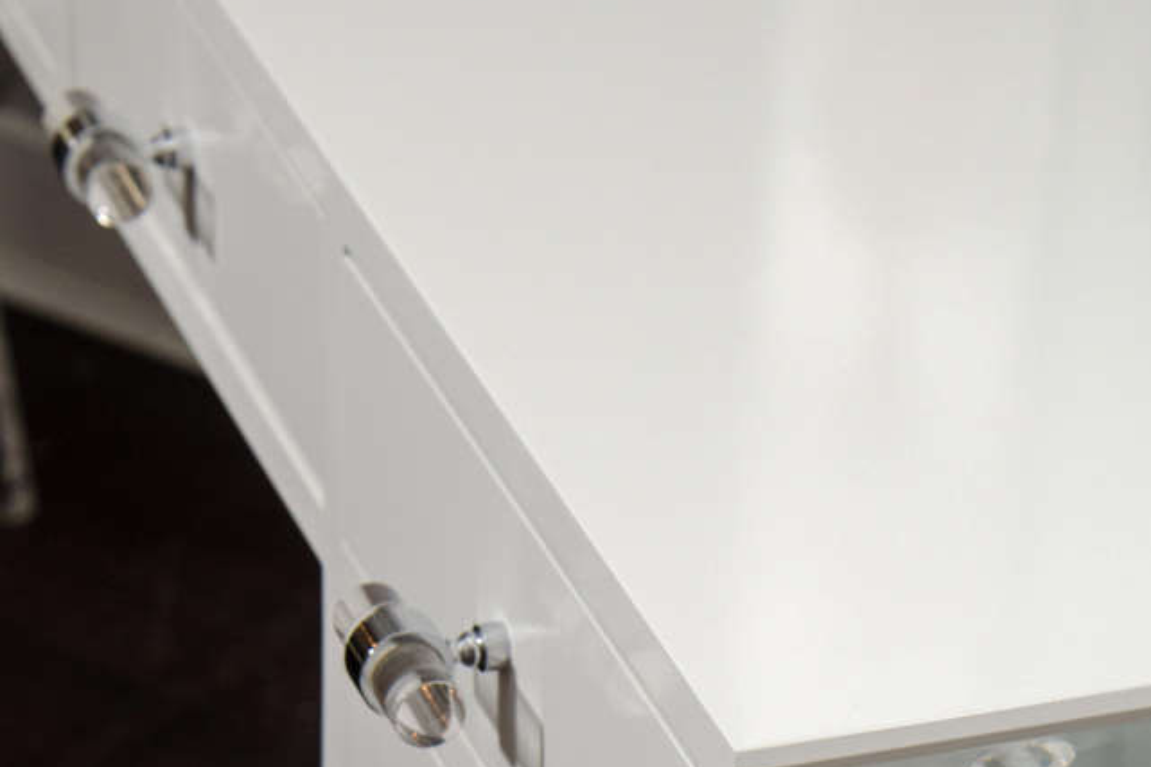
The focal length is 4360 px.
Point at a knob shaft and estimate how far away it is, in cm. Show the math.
Pixel: (412, 661)
Endpoints: (334, 604), (464, 701)
Size in pixels = √((464 − 334)² + (701 − 604)²) = 162 px
True size ≈ 4.9 cm
Depth = focal length × true size / size in pixels = 4360 × 4.9 / 162 = 131.9 cm
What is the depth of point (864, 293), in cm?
131.1
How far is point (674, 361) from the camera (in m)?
1.277
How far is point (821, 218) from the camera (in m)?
1.347
